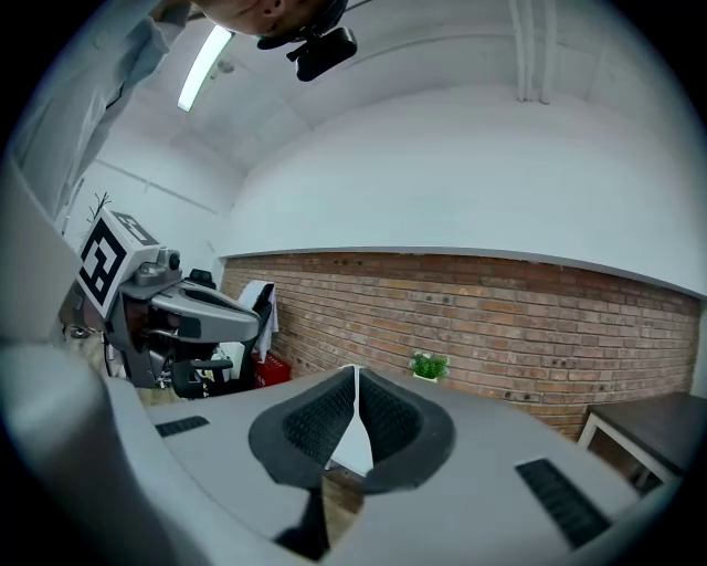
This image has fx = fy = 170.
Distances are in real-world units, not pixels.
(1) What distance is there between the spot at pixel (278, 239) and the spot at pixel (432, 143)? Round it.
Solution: About 1.4 meters.
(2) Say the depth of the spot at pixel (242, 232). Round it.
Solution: About 1.9 meters.
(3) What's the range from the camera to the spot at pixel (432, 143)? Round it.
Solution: About 0.9 meters.
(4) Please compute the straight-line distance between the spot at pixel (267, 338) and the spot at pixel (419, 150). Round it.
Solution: About 1.7 meters.
